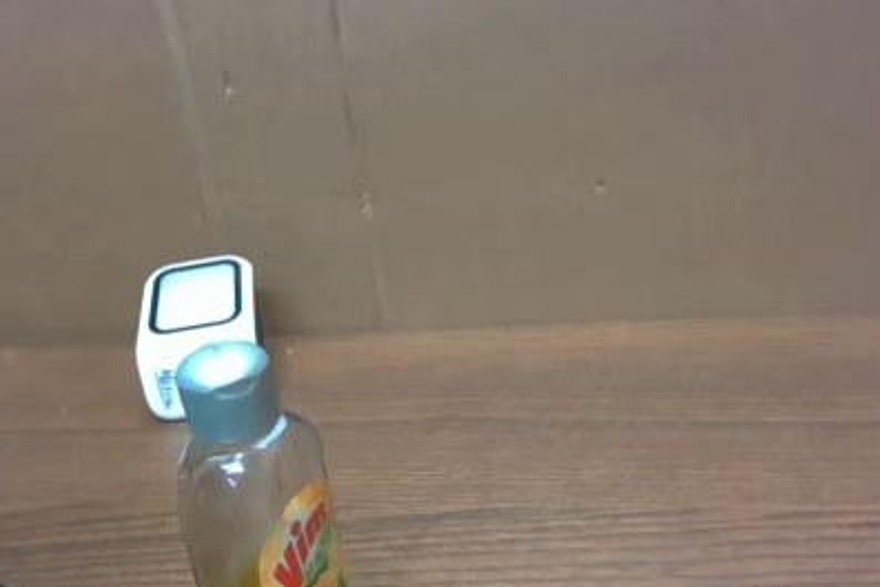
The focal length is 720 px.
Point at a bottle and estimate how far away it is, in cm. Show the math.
Pixel: (253, 483)
Opposite edges: (191, 564), (338, 531)
Apparent size = √((338 − 191)² + (564 − 531)²) = 151 px
True size ≈ 5.3 cm
Depth = focal length × true size / apparent size = 720 × 5.3 / 151 = 25.3 cm
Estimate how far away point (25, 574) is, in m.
0.41
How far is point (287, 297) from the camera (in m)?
0.67
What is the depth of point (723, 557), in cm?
34.8
